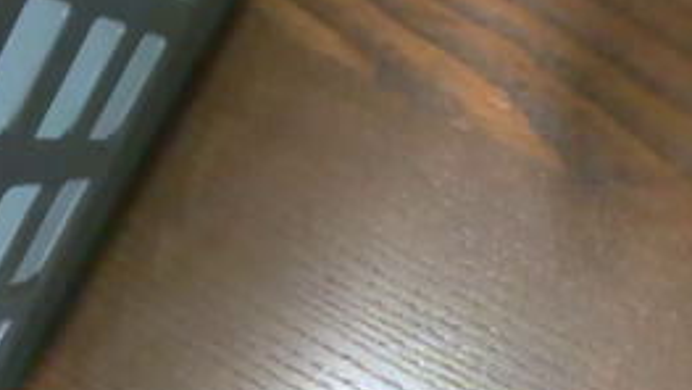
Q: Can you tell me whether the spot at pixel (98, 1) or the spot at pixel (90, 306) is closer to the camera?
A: The spot at pixel (98, 1).
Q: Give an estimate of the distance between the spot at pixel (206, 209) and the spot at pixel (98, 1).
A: Roughly 88 millimeters.
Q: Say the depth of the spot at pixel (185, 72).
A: Roughly 242 millimeters.
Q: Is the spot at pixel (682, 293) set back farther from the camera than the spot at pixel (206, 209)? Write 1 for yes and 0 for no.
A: 0
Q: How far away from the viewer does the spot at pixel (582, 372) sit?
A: Roughly 225 millimeters.
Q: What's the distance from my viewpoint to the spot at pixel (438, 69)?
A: Roughly 237 millimeters.
